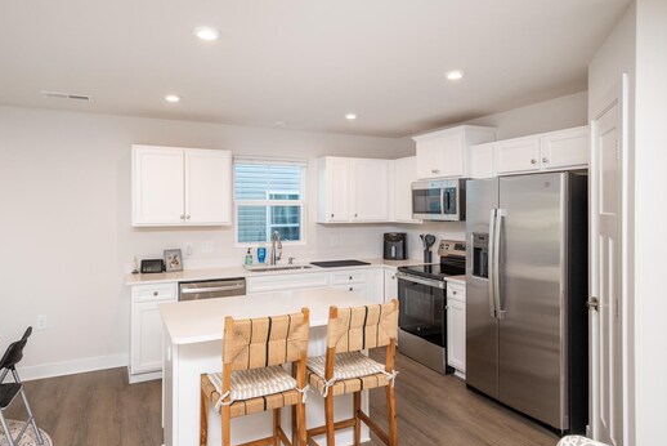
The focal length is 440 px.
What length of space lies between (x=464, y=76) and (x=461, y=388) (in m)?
2.55

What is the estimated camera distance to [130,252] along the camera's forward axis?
440 centimetres

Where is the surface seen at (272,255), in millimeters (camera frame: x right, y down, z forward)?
(-683, 364, 4957)

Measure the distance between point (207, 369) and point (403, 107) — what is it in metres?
2.74

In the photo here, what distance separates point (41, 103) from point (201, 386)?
3009mm

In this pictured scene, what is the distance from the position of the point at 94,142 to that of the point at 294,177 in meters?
2.08

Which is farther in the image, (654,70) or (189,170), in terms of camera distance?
(189,170)

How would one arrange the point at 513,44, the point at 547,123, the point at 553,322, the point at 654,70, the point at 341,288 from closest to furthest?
the point at 654,70 → the point at 513,44 → the point at 553,322 → the point at 547,123 → the point at 341,288

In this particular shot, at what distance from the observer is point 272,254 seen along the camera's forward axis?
4.96m

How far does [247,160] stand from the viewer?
493 centimetres

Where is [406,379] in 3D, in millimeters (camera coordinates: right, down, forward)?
(652, 1394, 3958)

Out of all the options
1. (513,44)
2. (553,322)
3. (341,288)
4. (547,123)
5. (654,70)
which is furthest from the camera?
(341,288)

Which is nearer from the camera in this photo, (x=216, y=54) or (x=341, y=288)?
(x=216, y=54)

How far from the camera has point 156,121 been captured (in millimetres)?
4458

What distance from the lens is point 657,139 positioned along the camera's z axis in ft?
5.99

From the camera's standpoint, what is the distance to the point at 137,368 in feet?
12.9

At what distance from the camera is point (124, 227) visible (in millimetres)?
4365

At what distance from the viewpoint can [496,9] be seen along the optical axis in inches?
78.2

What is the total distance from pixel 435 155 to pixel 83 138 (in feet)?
11.2

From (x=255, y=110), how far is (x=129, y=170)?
1.43 meters

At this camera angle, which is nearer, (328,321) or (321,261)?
(328,321)

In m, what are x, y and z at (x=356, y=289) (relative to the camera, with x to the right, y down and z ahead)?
(0.25, 0.73, 4.90)

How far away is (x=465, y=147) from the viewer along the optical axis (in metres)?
4.06
